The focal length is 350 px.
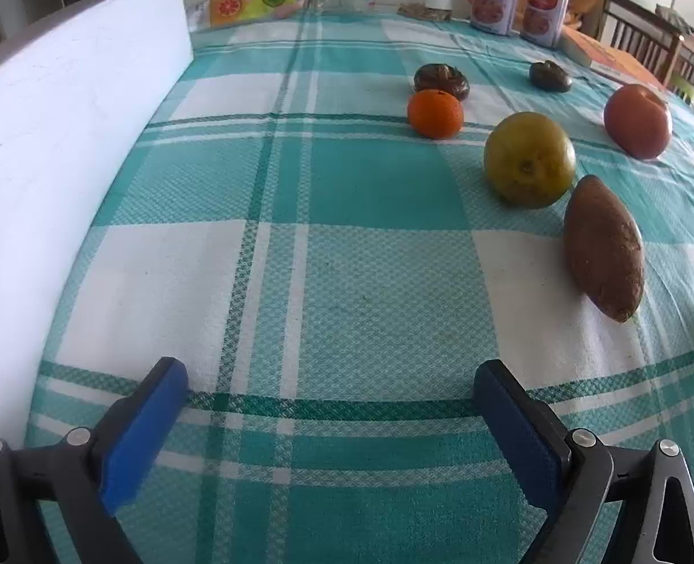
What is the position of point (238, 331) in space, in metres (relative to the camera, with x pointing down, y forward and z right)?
(0.018, 0.122, -0.039)

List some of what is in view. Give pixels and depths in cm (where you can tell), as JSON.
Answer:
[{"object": "red apple", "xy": [637, 120]}, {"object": "teal checked tablecloth", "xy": [344, 181], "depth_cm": 16.9}, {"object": "white board", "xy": [20, 160]}, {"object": "sweet potato", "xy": [603, 249], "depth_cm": 11.3}, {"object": "yellow-green pear", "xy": [530, 160], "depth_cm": 13.9}]

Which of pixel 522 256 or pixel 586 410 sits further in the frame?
pixel 522 256

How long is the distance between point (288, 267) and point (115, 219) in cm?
9.9

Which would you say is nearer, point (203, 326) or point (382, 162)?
point (203, 326)

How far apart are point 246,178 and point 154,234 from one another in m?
0.054

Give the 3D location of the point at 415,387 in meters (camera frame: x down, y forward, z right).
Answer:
(0.036, 0.114, 0.023)

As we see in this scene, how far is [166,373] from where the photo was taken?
96 millimetres

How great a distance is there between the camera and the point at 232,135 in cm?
19.2

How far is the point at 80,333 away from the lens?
11.5 centimetres

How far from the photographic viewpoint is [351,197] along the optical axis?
163mm

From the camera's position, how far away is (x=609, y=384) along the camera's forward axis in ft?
0.364

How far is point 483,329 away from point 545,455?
0.065 m

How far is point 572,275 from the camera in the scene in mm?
140

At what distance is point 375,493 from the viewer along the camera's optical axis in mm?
94

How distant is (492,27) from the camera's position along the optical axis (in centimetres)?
36.7

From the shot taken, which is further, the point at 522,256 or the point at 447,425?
the point at 522,256

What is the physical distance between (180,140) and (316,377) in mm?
169
